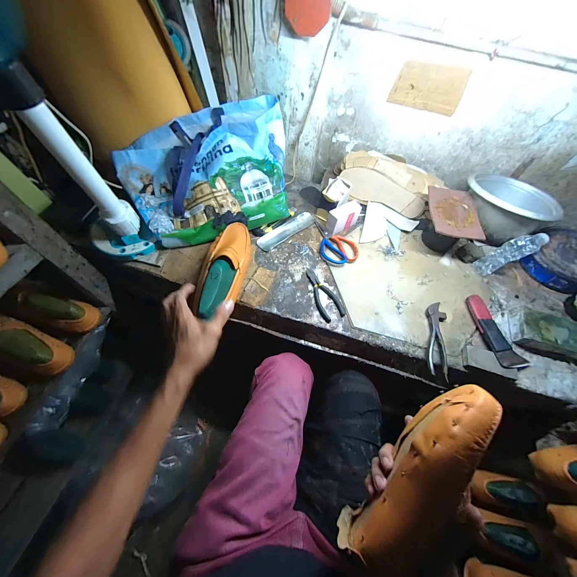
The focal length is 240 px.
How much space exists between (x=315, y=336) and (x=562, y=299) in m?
0.64

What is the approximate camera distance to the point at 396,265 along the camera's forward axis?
27.00 inches

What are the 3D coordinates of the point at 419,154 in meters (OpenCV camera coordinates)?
(0.430, -0.442, 0.802)

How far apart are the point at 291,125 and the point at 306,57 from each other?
176mm

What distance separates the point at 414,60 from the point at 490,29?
151 mm

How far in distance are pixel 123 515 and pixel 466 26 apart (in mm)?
1090

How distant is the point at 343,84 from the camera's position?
0.71 m

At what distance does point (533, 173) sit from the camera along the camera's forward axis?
74.0 centimetres

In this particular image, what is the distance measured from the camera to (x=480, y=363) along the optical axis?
1.762 ft

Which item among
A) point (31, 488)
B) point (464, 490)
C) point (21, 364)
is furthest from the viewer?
point (31, 488)

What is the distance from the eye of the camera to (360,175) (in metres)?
0.77

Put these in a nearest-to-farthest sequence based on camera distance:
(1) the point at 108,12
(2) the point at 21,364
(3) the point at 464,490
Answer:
(3) the point at 464,490, (1) the point at 108,12, (2) the point at 21,364

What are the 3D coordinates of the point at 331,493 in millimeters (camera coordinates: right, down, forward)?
(83, 394, 467)

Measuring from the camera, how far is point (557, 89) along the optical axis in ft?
1.89

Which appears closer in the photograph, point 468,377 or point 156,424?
point 156,424

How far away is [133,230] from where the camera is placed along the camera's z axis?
1.953 feet

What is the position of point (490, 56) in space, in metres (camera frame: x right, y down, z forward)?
(0.474, -0.544, 0.572)

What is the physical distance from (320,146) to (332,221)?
36.2cm

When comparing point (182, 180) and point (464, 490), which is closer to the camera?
point (464, 490)

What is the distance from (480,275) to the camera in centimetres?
67.6

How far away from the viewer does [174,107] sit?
626 mm

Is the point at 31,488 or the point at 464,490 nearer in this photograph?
the point at 464,490

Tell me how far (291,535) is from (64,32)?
0.99 metres
